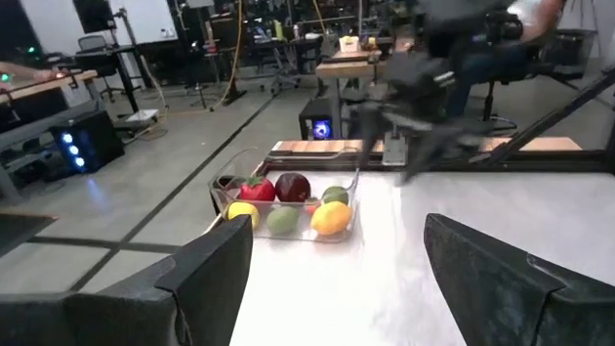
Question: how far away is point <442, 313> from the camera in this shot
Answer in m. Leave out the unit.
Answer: 0.398

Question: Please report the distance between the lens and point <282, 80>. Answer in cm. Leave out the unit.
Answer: 478.6

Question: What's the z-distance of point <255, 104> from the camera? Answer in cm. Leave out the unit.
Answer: 442.1

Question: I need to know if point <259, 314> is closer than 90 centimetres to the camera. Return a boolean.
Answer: true

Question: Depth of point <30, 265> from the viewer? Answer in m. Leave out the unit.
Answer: 1.901

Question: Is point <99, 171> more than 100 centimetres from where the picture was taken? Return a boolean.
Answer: true

